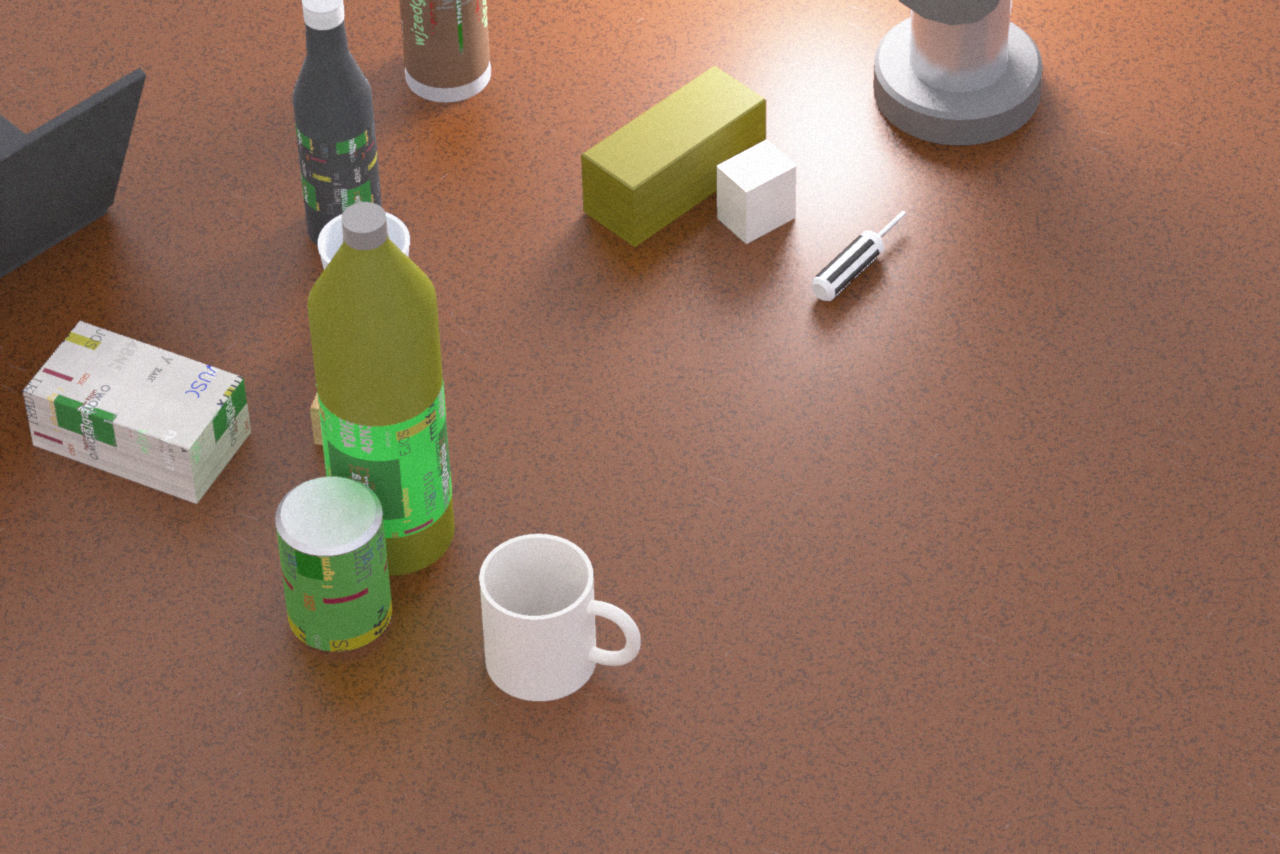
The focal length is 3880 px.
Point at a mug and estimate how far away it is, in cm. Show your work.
Location: (545, 618)
Opposite edges: (504, 542), (581, 685)
Apparent size = sqrt((581 - 504)^2 + (685 - 542)^2) = 162 px
Real size: about 11.4 cm
Depth = focal length * real size / apparent size = 3880 * 11.4 / 162 = 273.0 cm
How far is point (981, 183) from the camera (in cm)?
305.1
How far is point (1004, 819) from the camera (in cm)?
261.7
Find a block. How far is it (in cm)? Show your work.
Location: (670, 155)
Opposite edges: (588, 214), (760, 96)
Apparent size = sqrt((760 - 588)^2 + (214 - 96)^2) = 209 px
Real size: about 16.4 cm
Depth = focal length * real size / apparent size = 3880 * 16.4 / 209 = 304.5 cm
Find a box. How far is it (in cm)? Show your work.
Location: (137, 411)
Opposite edges: (36, 375), (239, 447)
Apparent size = sqrt((239 - 36)^2 + (447 - 375)^2) = 215 px
Real size: about 15.8 cm
Depth = focal length * real size / apparent size = 3880 * 15.8 / 215 = 285.1 cm
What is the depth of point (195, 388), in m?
2.828
